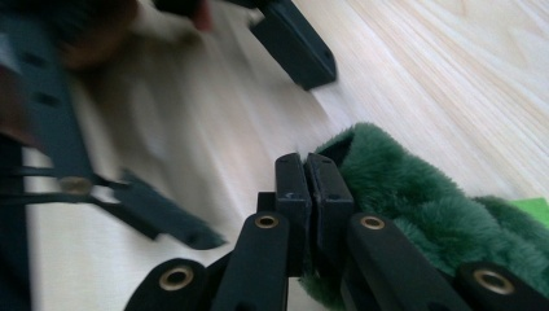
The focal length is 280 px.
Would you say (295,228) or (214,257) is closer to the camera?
(295,228)

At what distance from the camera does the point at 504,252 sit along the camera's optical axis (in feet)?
0.22

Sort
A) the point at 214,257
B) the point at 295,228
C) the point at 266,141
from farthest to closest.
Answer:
the point at 266,141, the point at 214,257, the point at 295,228

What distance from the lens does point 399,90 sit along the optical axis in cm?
13.7

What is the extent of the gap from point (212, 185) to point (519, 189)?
12.7cm

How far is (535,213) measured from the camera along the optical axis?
0.10m

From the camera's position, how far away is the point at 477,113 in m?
0.13

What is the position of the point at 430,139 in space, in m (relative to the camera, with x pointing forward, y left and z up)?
(0.125, -0.070, 0.007)

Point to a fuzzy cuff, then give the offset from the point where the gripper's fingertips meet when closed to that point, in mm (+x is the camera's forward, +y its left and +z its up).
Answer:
[400, 188], offset (-35, -26, -3)

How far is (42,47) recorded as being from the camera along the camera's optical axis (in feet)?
0.24

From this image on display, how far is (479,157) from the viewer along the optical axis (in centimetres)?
11.9

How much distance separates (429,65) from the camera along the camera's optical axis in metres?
0.14

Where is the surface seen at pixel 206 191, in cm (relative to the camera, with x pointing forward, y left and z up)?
(12.5, 3.0, -1.6)

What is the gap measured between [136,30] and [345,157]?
0.16 metres

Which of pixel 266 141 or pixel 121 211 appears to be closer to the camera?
pixel 121 211

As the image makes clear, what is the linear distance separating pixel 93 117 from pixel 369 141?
141 millimetres

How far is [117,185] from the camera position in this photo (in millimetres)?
83

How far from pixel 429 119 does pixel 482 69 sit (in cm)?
4.1
